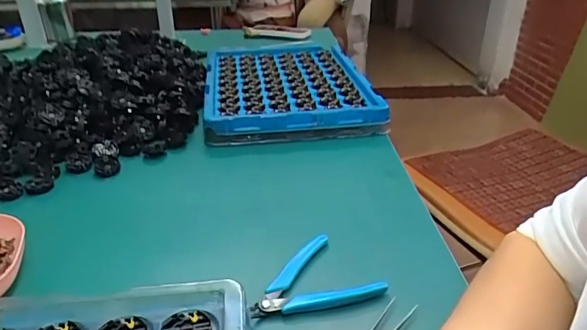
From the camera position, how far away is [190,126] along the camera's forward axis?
0.690 metres

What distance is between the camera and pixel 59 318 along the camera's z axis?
11.59 inches

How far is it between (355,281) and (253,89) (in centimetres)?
34.7

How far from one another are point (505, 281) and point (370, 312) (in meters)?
0.112

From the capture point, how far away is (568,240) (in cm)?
31.2

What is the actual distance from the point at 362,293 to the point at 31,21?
1.150 metres

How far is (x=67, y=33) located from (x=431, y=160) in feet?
3.391

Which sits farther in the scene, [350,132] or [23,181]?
[350,132]

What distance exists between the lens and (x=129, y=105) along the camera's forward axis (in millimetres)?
664

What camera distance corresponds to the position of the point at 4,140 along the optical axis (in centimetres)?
61.5

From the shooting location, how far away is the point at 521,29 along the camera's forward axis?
8.411 ft

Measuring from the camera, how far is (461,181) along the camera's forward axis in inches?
41.86

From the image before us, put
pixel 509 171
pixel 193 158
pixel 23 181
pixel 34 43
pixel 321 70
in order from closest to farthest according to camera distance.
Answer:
pixel 23 181 → pixel 193 158 → pixel 321 70 → pixel 509 171 → pixel 34 43

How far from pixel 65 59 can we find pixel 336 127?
0.444 metres

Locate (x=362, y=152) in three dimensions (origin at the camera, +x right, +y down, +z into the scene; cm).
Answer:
(10.0, -1.9, 66.8)

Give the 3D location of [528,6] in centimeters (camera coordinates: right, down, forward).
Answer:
(129.4, -87.0, 253.0)

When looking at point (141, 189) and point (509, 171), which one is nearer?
point (141, 189)

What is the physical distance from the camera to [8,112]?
0.703 meters

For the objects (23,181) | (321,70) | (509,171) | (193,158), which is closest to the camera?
(23,181)

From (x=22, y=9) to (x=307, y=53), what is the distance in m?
0.733

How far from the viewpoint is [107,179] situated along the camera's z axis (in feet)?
1.919

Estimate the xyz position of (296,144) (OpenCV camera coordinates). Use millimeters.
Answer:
(5, -29, 652)

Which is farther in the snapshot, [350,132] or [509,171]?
[509,171]
